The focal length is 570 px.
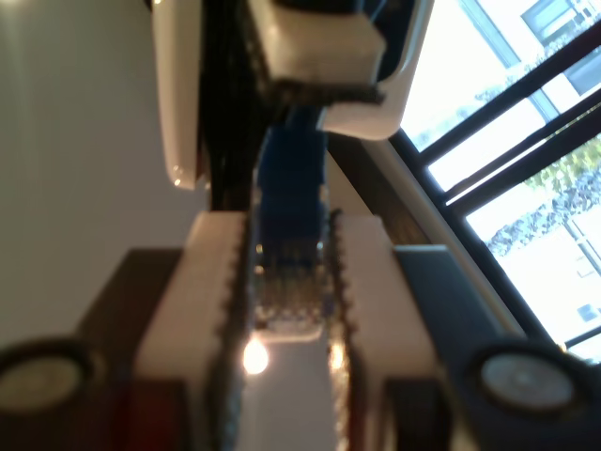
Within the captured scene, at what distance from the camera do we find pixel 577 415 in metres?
0.06

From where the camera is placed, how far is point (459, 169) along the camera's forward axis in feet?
8.16

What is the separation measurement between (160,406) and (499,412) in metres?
0.04

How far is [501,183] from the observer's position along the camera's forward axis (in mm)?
2443

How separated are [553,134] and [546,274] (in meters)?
0.69

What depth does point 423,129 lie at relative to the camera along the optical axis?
2476 mm

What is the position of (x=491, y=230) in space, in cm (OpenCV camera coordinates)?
(89.8, 0.7, 267.0)

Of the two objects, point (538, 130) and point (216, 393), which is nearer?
point (216, 393)

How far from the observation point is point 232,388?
7.7 cm

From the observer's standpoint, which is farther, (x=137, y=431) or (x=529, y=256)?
(x=529, y=256)

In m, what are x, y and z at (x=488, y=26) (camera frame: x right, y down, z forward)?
(0.769, -0.816, 2.329)

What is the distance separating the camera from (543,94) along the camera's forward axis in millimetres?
2325

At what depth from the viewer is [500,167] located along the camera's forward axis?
2.43 meters

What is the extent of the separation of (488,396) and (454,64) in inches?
98.87

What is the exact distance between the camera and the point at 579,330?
265.1 cm

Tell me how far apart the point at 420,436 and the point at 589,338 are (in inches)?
114.85

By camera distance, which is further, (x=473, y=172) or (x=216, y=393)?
(x=473, y=172)
